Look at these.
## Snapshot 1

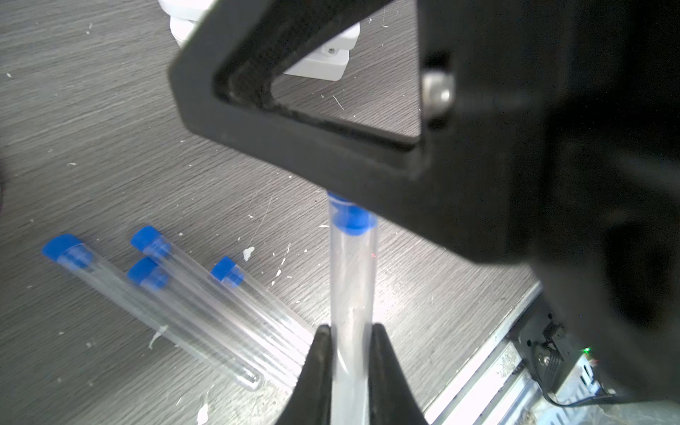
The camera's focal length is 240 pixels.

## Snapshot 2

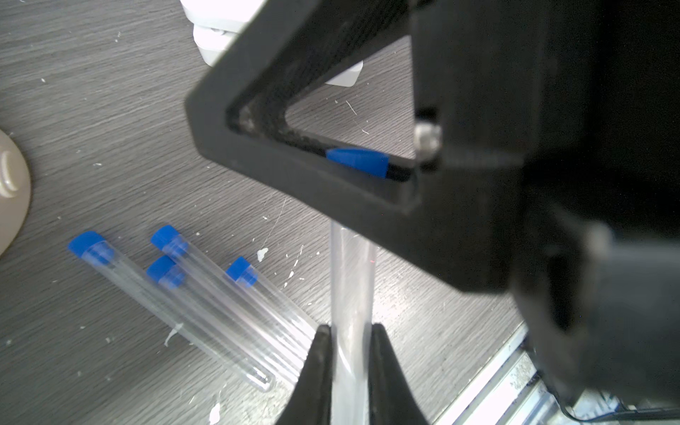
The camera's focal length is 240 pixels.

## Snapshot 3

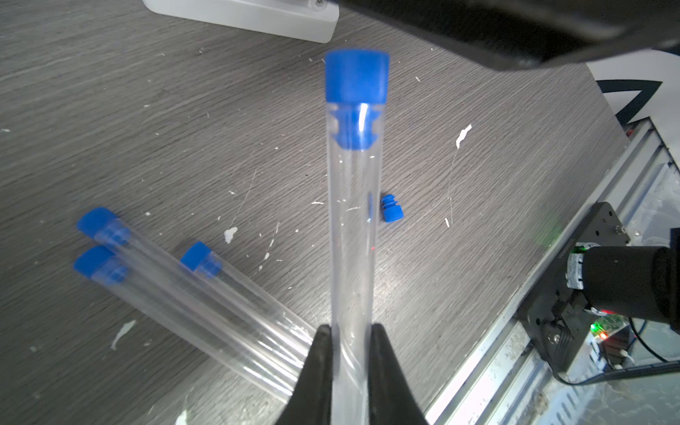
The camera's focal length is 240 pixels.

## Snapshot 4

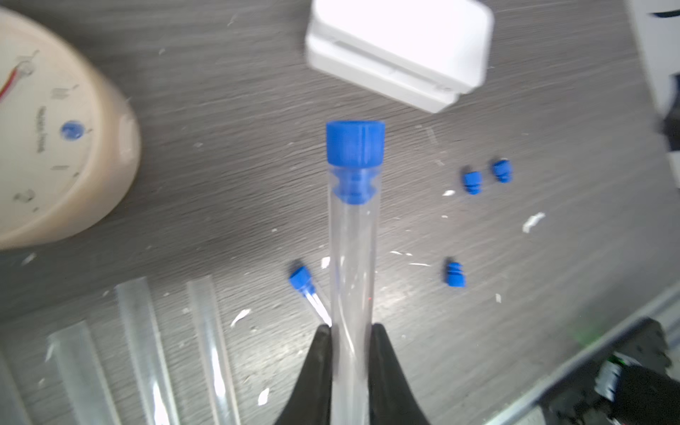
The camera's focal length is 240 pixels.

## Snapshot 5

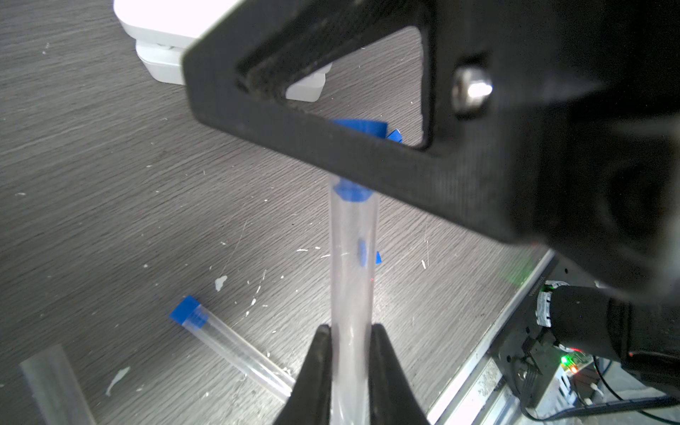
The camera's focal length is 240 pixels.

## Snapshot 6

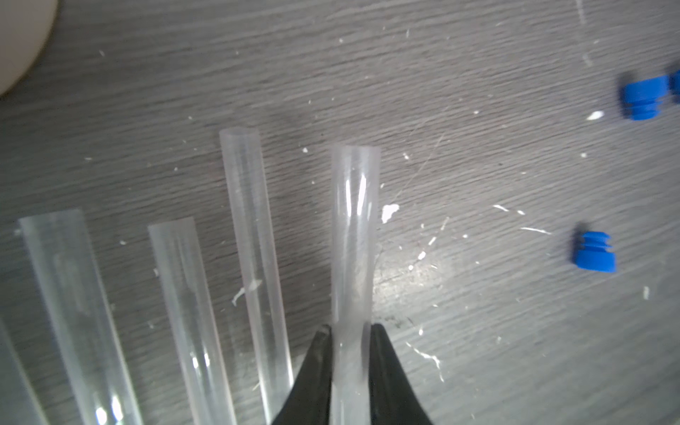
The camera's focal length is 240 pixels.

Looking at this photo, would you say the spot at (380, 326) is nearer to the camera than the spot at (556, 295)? yes
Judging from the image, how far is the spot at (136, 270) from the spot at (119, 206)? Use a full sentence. Measured in 3D, the distance from the spot at (136, 270) to the spot at (119, 206) is 1.0 in.
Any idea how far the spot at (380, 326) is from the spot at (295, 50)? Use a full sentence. The spot at (380, 326) and the spot at (295, 50) are 4.6 in apart.
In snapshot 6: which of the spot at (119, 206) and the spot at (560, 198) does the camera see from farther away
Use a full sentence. Between the spot at (119, 206) and the spot at (560, 198), the object deeper in the scene is the spot at (560, 198).
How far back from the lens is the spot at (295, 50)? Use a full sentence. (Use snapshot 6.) The depth of the spot at (295, 50) is 4.3 in.
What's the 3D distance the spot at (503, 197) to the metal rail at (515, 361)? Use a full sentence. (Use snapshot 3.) Taking depth into account, the spot at (503, 197) and the metal rail at (515, 361) are 5.9 in apart.
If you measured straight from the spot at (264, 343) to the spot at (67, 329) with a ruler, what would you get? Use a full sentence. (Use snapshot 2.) A string stretched from the spot at (264, 343) to the spot at (67, 329) would measure 4.8 in.
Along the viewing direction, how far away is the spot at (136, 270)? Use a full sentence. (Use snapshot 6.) As far as I can tell, the spot at (136, 270) is 4.0 in from the camera.
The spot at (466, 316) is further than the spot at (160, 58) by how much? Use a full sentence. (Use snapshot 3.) The range offset of the spot at (466, 316) beyond the spot at (160, 58) is 2.0 in.
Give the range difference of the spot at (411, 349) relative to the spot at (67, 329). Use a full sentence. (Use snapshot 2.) The camera's distance to the spot at (411, 349) is greater than its distance to the spot at (67, 329) by 2.3 in.
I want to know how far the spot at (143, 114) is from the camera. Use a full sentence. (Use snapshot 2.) The distance between the lens and the spot at (143, 114) is 7.3 in.
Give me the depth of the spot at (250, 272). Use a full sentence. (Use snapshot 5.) The camera is separated from the spot at (250, 272) by 7.5 in.
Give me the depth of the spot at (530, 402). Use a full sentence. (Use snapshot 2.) In camera coordinates, the spot at (530, 402) has a depth of 9.1 in.
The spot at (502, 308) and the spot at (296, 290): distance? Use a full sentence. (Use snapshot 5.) The distance separating the spot at (502, 308) and the spot at (296, 290) is roughly 9.4 in.
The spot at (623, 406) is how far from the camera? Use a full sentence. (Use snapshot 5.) The distance from the camera to the spot at (623, 406) is 8.1 in.
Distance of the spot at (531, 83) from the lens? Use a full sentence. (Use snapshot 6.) The distance between the lens and the spot at (531, 83) is 5.2 in.
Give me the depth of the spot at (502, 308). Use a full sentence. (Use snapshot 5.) Measured from the camera, the spot at (502, 308) is 10.8 in away.
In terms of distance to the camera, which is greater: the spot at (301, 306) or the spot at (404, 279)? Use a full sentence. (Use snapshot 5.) Of the spot at (301, 306) and the spot at (404, 279), the more distant from the viewpoint is the spot at (404, 279).
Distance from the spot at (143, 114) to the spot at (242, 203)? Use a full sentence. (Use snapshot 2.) The spot at (242, 203) and the spot at (143, 114) are 3.9 in apart.
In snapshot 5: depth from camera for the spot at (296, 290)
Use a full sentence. The distance between the camera and the spot at (296, 290) comes out to 7.8 in.
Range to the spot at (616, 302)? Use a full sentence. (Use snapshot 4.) Measured from the camera, the spot at (616, 302) is 11.8 in away.
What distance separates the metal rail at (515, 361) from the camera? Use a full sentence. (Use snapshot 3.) The metal rail at (515, 361) is at a depth of 8.9 in.
